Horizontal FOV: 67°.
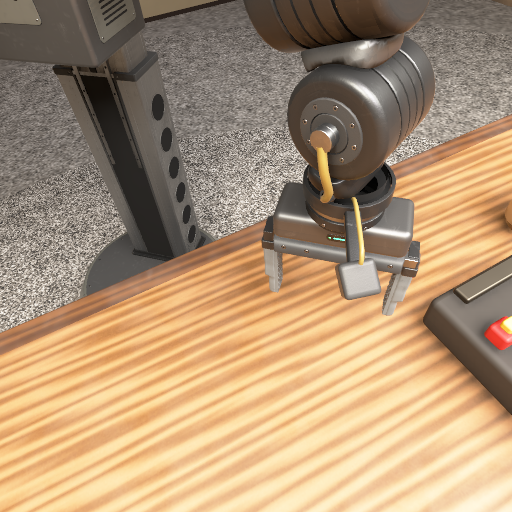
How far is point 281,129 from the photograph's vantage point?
7.494ft

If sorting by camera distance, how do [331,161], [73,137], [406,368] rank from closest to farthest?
[331,161]
[406,368]
[73,137]

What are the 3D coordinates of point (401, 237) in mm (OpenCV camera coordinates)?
(112, -14, 299)

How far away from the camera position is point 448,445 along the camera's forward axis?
1.187 ft

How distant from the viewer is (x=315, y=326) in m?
0.45

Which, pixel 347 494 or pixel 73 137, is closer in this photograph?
pixel 347 494

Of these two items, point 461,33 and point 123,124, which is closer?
point 123,124

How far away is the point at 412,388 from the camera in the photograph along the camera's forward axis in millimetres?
398

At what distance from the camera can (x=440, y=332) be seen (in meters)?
0.42

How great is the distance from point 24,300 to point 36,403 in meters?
1.38

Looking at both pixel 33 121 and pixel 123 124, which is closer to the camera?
pixel 123 124

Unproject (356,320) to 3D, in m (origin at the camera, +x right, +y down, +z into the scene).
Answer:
(0.117, 0.075, 0.452)

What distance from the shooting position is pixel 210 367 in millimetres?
425

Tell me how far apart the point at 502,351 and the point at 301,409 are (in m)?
0.20

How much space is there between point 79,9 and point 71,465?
0.60m

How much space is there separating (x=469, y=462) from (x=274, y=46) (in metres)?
0.38

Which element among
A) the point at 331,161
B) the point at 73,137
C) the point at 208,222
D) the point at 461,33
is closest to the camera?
the point at 331,161

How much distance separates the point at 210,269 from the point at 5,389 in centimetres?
26.3

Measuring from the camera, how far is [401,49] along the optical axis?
0.23 meters

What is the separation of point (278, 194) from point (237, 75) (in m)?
1.30

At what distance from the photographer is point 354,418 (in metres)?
0.38

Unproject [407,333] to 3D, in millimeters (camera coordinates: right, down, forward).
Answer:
(170, 87, 437)

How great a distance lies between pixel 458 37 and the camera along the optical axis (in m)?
2.94
